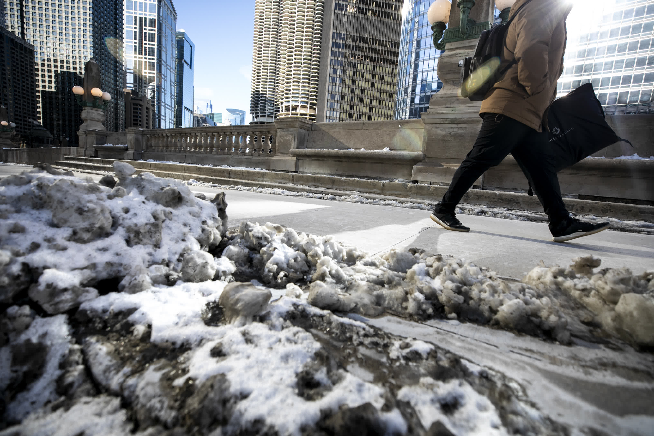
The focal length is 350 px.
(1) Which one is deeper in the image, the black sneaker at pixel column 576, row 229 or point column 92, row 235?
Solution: The black sneaker at pixel column 576, row 229.
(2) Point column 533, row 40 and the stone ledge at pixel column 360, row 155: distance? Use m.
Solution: 2.44 meters.
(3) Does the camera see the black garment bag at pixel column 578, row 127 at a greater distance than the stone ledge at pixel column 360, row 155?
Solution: No.
